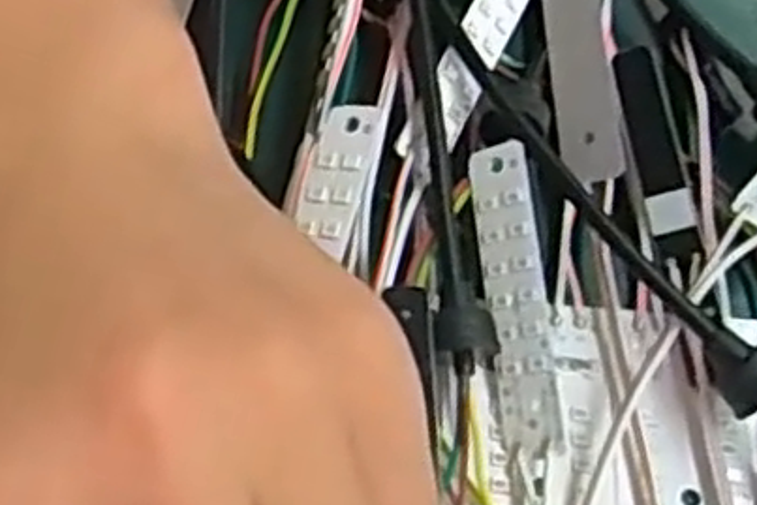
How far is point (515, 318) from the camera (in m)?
0.221
